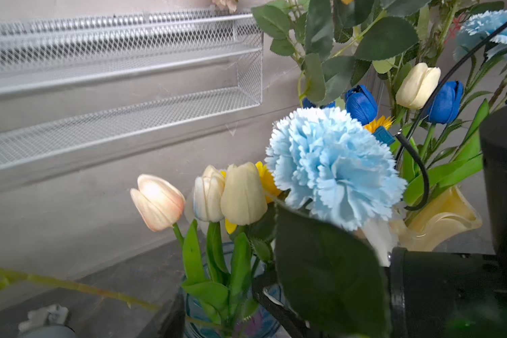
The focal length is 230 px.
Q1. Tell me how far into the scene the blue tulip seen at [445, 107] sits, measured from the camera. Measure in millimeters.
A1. 247mm

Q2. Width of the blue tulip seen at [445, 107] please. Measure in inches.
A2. 1.1in

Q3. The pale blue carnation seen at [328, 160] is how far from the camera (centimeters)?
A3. 10.0cm

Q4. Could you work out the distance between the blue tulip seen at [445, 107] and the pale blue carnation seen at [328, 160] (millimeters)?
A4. 242mm

